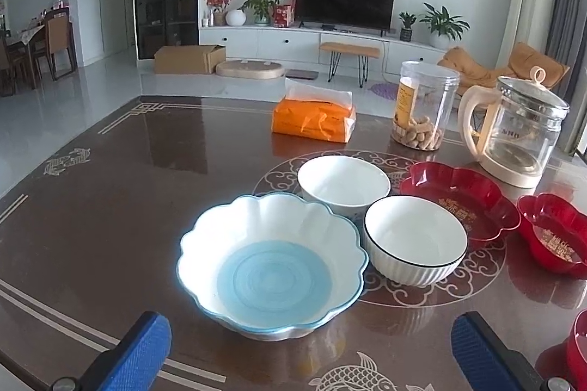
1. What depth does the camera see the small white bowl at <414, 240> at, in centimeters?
36.5cm
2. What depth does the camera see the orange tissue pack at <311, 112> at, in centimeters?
59.1cm
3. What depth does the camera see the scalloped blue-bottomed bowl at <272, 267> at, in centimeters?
34.8cm
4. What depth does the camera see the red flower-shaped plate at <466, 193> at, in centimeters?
48.7cm
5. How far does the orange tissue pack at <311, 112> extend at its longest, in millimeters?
147mm
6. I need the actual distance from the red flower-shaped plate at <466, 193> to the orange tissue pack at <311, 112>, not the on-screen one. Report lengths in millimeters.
306mm
